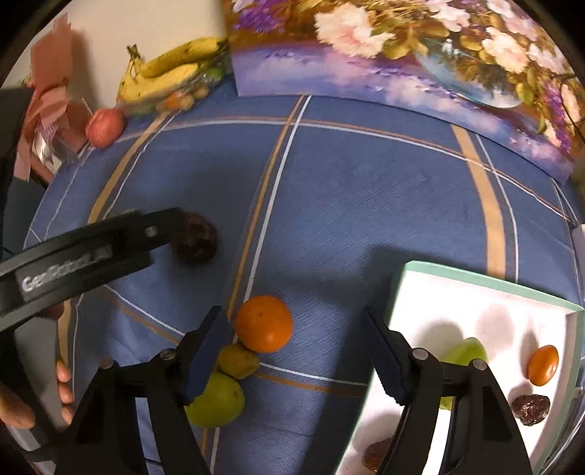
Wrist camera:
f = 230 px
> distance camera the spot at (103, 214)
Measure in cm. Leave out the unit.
20.3
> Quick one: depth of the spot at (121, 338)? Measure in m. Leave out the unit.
0.149
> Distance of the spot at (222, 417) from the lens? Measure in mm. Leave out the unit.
100
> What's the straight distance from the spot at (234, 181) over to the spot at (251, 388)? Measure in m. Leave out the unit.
0.170
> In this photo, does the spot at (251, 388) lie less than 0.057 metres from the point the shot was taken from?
no
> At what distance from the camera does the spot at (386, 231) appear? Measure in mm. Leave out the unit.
158
